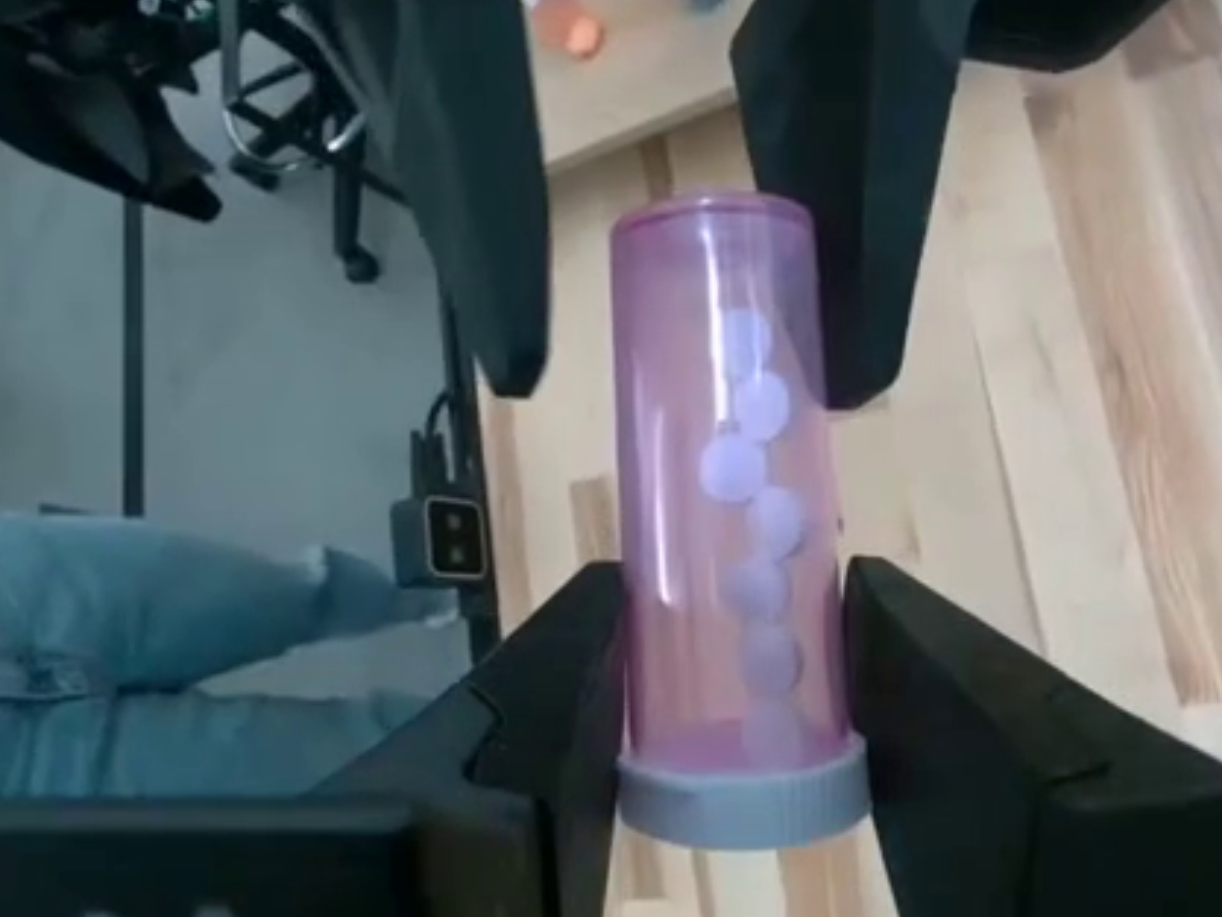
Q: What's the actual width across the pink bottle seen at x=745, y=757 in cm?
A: It's about 2.1 cm across.
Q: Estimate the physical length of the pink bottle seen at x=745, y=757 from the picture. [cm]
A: Roughly 6.3 cm.
